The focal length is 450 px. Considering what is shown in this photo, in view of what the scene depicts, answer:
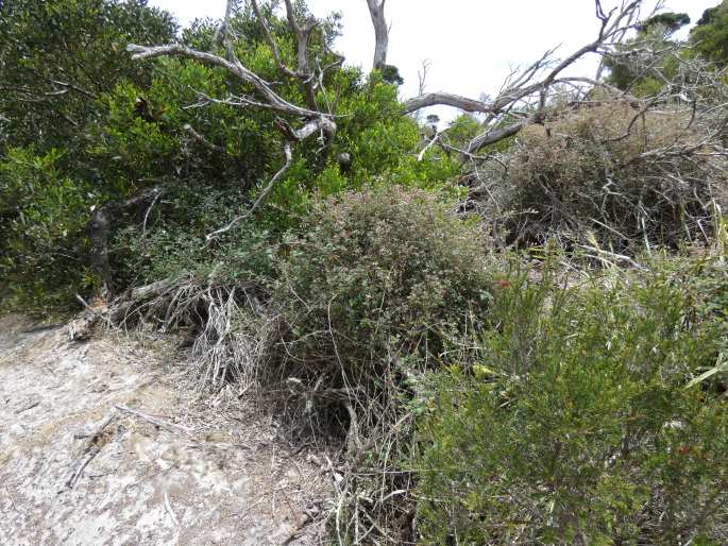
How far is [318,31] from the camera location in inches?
220

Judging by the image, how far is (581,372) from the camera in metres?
1.36

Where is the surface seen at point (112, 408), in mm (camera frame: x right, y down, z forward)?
(-1574, 847, 2840)

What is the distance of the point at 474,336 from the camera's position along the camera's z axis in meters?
2.22

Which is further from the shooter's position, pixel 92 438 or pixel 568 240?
pixel 568 240

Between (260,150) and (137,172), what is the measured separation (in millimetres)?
1197

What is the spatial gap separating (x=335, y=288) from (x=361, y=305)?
0.61 ft

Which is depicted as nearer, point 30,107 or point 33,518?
point 33,518

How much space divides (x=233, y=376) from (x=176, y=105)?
240 centimetres

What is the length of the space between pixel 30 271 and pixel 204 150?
192 centimetres

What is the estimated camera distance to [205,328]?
3459 millimetres

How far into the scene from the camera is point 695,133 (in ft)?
14.5

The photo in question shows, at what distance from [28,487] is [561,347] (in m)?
2.76

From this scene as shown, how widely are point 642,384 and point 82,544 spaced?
2443 millimetres

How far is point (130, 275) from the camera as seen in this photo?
4.31 meters

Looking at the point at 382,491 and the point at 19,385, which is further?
the point at 19,385

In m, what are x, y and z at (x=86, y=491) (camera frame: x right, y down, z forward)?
(-1.42, 1.12, 2.33)

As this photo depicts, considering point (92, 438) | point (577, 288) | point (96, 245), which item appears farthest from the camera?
point (96, 245)

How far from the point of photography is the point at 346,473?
2221mm

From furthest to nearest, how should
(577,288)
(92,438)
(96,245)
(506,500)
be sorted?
(96,245) → (92,438) → (577,288) → (506,500)

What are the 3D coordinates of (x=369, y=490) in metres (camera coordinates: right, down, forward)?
(0.02, 1.02, 2.12)

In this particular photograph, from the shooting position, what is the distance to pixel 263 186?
3.95m

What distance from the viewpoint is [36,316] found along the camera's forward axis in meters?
4.32
